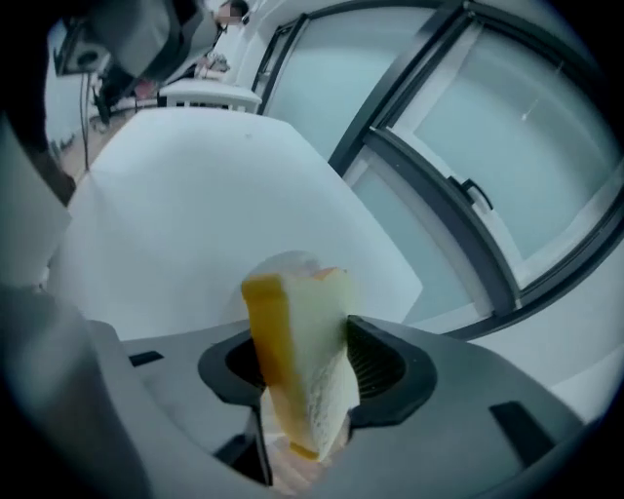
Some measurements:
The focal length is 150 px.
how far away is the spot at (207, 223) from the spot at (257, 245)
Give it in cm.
7.6 cm.

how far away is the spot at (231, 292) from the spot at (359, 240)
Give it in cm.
23.5 cm.

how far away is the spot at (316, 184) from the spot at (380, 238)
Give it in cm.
19.6 cm.

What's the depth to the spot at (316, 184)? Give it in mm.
332 mm.

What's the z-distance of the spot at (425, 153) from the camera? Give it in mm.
425 mm.

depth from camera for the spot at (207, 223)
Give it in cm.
17.1 cm.

